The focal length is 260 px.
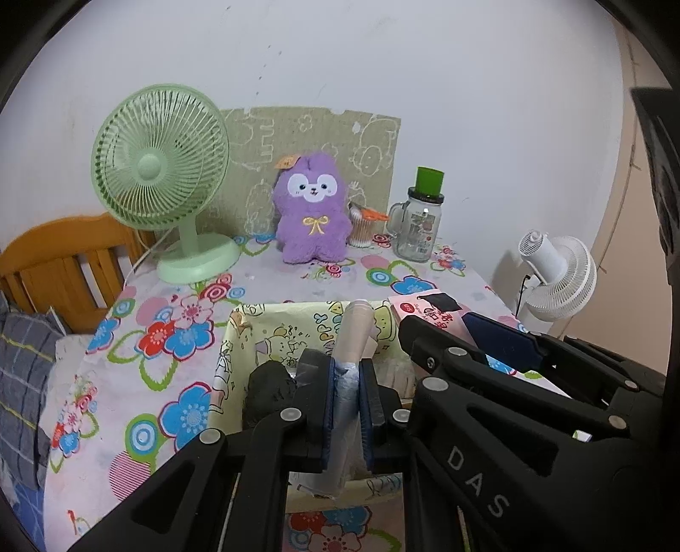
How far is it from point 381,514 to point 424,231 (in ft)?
1.50

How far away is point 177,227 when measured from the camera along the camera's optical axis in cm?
48.6

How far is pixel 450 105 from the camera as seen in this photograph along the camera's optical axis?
0.45 meters

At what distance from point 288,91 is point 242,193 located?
23.9 cm

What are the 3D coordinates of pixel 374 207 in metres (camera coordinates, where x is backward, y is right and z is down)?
(-0.580, 0.074, -0.207)

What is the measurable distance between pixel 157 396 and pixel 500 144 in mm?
868

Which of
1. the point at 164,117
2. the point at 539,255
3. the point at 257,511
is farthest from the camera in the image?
the point at 539,255

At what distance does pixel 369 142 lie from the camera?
0.49m

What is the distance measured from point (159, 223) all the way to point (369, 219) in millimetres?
369

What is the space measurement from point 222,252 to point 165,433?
33.6 cm

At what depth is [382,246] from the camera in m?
0.55

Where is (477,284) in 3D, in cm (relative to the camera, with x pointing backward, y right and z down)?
(-46.8, 26.5, -2.4)

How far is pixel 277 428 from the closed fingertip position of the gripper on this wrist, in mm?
64

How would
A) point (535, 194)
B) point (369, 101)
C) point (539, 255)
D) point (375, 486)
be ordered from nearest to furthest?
1. point (375, 486)
2. point (369, 101)
3. point (539, 255)
4. point (535, 194)

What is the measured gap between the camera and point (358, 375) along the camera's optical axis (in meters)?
0.11

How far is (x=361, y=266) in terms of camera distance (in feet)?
1.57

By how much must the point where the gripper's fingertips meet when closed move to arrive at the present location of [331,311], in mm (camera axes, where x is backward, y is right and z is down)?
(-93, -10, -22)

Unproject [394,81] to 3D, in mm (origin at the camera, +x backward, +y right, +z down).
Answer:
(-405, 109, -454)

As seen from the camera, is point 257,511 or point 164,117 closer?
point 257,511

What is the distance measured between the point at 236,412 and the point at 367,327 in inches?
4.48

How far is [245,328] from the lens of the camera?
0.21 metres

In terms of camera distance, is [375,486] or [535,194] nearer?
[375,486]

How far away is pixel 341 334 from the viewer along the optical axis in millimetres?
126

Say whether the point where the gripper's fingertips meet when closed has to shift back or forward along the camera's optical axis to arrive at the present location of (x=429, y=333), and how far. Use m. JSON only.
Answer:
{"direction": "back", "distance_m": 0.020}

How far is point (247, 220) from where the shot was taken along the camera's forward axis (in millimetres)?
537

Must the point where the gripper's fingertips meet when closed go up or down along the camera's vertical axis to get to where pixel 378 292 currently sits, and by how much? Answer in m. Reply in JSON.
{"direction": "up", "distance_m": 0.042}

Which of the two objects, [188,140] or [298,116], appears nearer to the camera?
[188,140]
